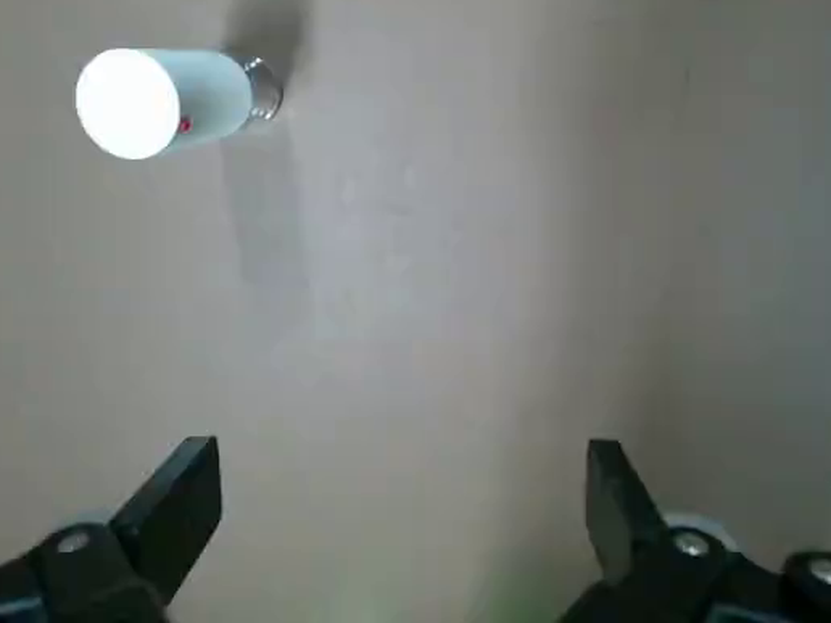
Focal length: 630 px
The oil pot at x=165, y=102 lies to the gripper's left.
For pointing at the oil pot at x=165, y=102, the required shift in the wrist image is up.
The approach-axis offset between the TCP and the oil pot at x=165, y=102 is 19.1 centimeters.
